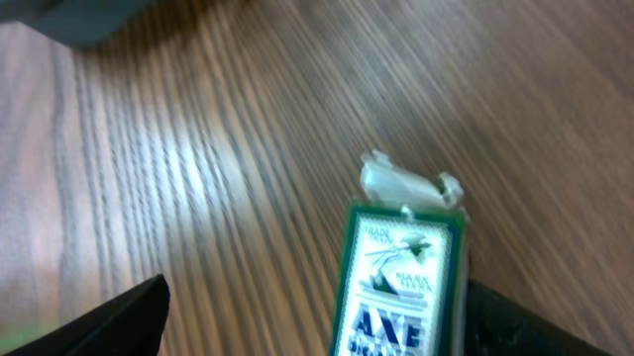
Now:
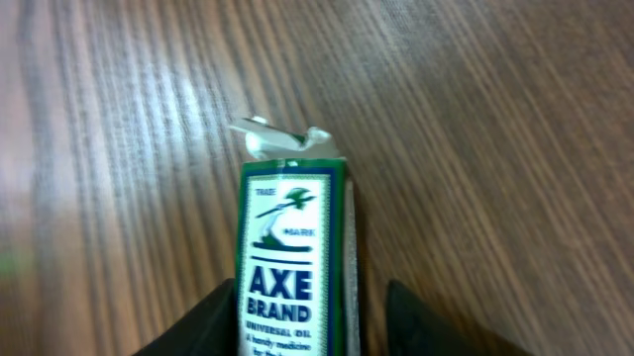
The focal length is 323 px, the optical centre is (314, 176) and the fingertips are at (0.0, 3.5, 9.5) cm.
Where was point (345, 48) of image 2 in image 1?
[329, 132]
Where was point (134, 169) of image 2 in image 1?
[148, 247]
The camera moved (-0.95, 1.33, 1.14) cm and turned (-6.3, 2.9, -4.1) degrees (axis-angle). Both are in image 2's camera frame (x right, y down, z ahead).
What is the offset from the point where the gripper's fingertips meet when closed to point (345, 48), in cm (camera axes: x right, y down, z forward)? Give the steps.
In image 1: (329, 132)
Lens distortion: small
With the camera's turn undone = (329, 132) rotated by (6.3, -2.9, 4.1) degrees = (317, 96)
Parallax in y = 96 - 48 = 48 px
Pixels from centre = 96 - 176 = -80 px
Depth = (focal length · move down - pixels from centre · move ahead) / parallax = (323 · 1.33 - (-80) · 1.14) / 48 = (429.59 - (-91.2)) / 48 = 520.79 / 48 = 10.8 cm
Right of the camera = (x - centre x) · depth / focal length = (345 - 314) · 10.8 / 323 = 1.0 cm
Down from the camera = (y - centre y) · depth / focal length = (48 - 176) · 10.8 / 323 = -4.3 cm
Offset = (right, down, depth) - fingertips = (1.0, -4.3, 10.8) - (0.0, 3.5, 9.5) = (1.0, -7.8, 1.3) cm
Between the fingers? no
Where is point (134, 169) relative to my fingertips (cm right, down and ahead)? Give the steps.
In image 1: (148, 247)
Lens distortion: small
With the camera's turn undone = (148, 247) rotated by (6.3, -2.9, 4.1) degrees = (126, 199)
Parallax in y = 199 - 169 = 30 px
Pixels from centre = 199 - 176 = 23 px
Depth = (focal length · move down - pixels from centre · move ahead) / parallax = (323 · 1.33 - 23 · 1.14) / 30 = (429.59 - 26.22) / 30 = 403.37 / 30 = 13.4 cm
Right of the camera = (x - centre x) · depth / focal length = (134 - 314) · 13.4 / 323 = -7.5 cm
Down from the camera = (y - centre y) · depth / focal length = (169 - 176) · 13.4 / 323 = -0.3 cm
Offset = (right, down, depth) - fingertips = (-7.5, -0.3, 13.4) - (0.0, 3.5, 9.5) = (-7.5, -3.8, 3.9) cm
Between the fingers? no
